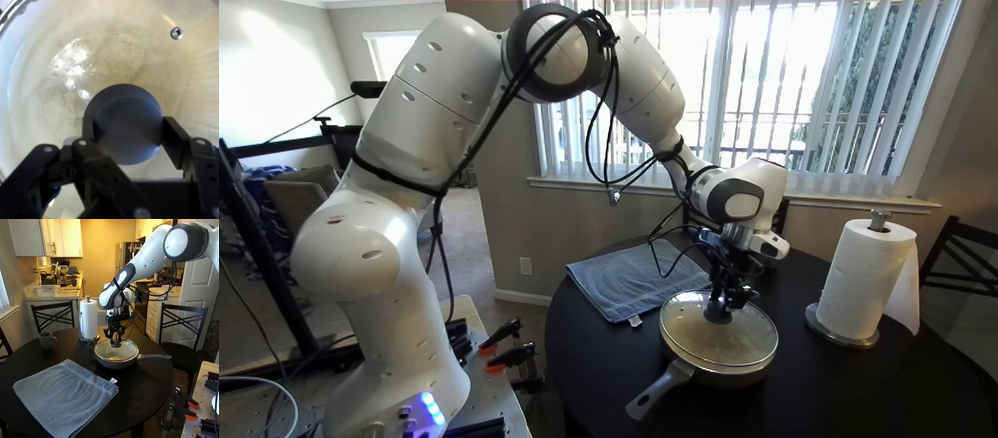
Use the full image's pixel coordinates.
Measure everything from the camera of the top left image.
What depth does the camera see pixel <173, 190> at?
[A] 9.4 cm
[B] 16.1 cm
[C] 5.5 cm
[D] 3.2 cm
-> [A] 9.4 cm
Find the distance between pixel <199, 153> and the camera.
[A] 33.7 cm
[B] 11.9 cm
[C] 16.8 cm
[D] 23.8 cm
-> [B] 11.9 cm
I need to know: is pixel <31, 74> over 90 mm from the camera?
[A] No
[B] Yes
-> [B] Yes
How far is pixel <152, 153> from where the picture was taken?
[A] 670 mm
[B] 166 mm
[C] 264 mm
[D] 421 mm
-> [B] 166 mm
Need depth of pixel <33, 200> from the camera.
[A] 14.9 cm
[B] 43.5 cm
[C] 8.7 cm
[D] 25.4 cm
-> [C] 8.7 cm
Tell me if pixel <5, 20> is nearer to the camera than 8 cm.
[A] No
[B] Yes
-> [A] No
